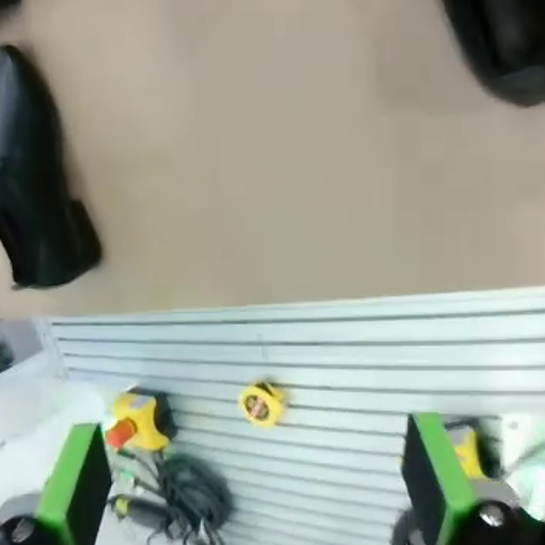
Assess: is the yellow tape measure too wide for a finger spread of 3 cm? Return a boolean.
true
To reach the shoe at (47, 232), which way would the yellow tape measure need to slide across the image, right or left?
left
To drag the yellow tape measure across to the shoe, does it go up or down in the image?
up
